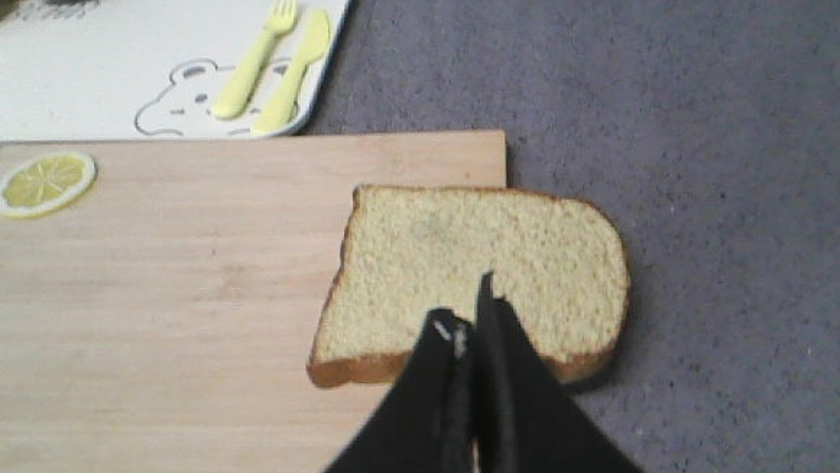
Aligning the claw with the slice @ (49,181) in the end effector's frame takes 25.2 centimeters to the left and 9.1 centimeters down.
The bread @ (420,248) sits 23.9 centimeters from the gripper's fingertips.
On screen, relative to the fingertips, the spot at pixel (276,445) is lower.
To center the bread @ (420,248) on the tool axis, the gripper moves 2.4 centimeters to the left and 9.2 centimeters down.
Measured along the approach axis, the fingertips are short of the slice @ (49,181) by 30.4 centimeters.
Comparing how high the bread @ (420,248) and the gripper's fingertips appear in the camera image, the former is higher.
